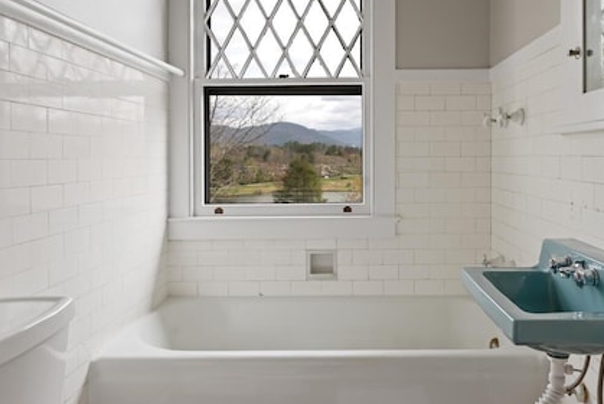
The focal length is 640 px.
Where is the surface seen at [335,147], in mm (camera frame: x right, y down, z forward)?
(189, -303, 3619)

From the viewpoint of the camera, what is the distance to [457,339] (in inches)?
130

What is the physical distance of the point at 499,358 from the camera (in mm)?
2416

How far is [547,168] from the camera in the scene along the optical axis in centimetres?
251

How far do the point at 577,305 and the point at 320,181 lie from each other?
1.92m

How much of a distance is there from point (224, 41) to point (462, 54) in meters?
1.31

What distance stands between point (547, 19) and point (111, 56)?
177 centimetres

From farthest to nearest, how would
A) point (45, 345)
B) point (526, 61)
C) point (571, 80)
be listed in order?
1. point (526, 61)
2. point (571, 80)
3. point (45, 345)

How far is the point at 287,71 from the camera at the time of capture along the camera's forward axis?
3620mm

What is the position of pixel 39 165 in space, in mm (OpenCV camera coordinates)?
(-856, -119, 2194)

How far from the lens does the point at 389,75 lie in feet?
11.4

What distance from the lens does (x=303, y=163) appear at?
11.9ft

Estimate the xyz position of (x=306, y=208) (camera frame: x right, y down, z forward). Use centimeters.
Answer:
(3, 4, 360)

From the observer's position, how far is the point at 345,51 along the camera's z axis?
359cm

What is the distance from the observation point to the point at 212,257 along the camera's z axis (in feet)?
11.6

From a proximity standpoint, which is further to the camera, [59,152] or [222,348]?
[222,348]

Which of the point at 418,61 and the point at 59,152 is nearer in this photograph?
the point at 59,152

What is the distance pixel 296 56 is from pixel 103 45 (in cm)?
131

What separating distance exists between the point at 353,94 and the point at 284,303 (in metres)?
1.22

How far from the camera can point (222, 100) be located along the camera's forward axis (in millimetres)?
3646

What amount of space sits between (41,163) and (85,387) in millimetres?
889

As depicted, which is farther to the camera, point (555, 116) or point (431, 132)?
point (431, 132)

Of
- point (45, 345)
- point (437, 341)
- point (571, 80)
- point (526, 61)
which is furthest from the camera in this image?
point (437, 341)
